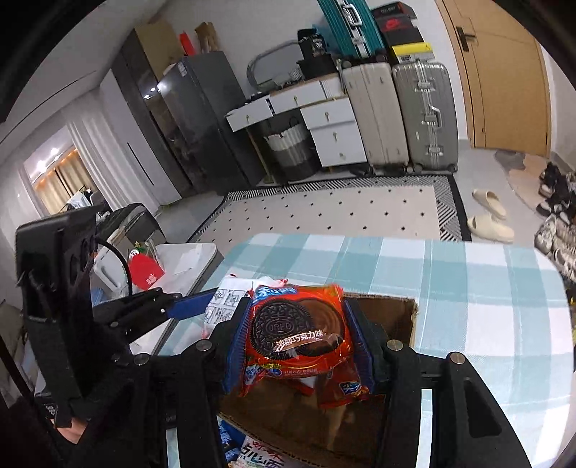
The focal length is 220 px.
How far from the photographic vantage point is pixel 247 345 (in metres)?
0.090

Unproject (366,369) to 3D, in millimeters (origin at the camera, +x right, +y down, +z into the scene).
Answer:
(25, 44, 71)

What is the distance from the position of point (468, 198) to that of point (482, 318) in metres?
1.142

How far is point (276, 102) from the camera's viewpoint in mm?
1322

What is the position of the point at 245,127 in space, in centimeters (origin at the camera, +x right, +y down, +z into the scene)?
(-43.6, -102.7, 161.5)

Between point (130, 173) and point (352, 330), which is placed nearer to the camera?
point (352, 330)

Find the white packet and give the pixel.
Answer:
(227, 301)

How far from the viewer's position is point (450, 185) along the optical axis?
111.0 centimetres

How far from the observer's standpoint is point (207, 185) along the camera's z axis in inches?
90.49

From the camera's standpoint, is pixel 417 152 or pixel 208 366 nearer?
pixel 208 366

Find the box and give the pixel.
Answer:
(392, 320)

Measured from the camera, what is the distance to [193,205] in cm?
250.5

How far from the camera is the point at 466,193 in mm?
1002

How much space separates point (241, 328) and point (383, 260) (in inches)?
11.66

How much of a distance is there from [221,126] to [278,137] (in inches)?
20.94

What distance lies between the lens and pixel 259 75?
1.527 meters

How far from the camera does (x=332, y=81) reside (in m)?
1.130

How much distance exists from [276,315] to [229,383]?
0.042 meters

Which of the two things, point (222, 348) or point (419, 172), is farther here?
point (419, 172)

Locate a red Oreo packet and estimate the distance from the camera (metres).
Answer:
[299, 332], 0.094 metres

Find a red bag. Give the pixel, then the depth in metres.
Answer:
[147, 269], 0.704 metres
